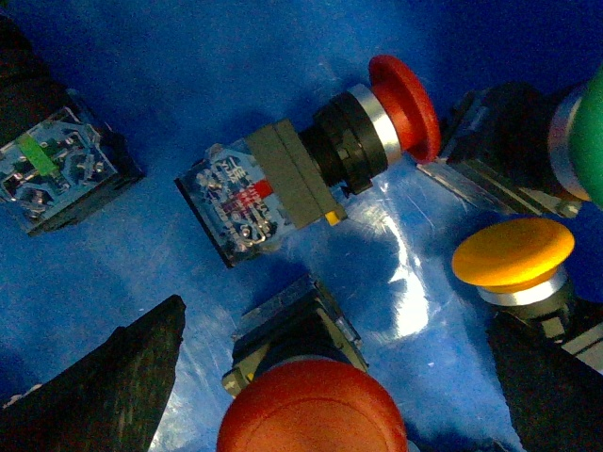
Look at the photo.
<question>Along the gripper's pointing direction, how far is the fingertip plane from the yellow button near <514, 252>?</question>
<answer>around 2cm</answer>
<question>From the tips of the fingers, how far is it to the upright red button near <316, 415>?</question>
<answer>around 4cm</answer>
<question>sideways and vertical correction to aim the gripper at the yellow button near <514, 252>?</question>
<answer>6cm right and 0cm up</answer>
